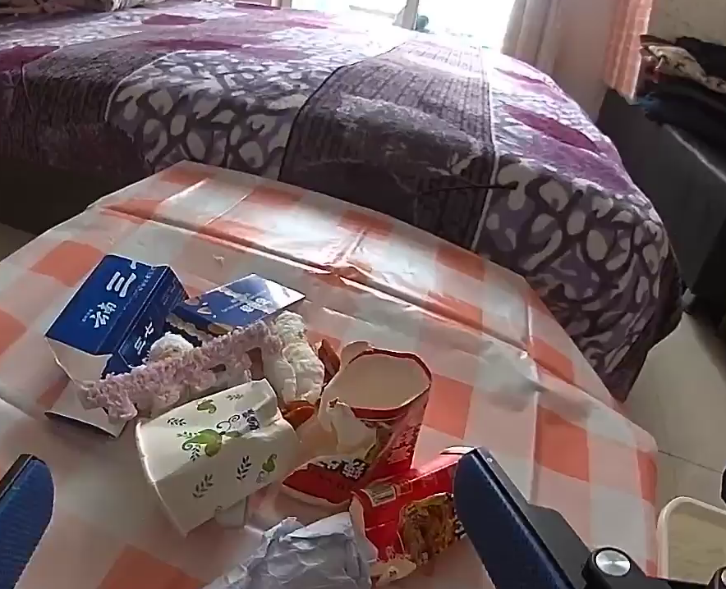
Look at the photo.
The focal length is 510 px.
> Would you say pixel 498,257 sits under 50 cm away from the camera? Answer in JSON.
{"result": false}
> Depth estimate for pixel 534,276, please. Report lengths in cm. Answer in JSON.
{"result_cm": 61.3}
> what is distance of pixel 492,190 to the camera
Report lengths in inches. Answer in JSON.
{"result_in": 23.9}
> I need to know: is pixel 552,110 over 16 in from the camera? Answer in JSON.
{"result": true}
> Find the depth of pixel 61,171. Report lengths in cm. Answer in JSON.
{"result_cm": 71.1}
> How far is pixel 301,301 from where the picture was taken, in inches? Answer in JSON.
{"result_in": 16.2}
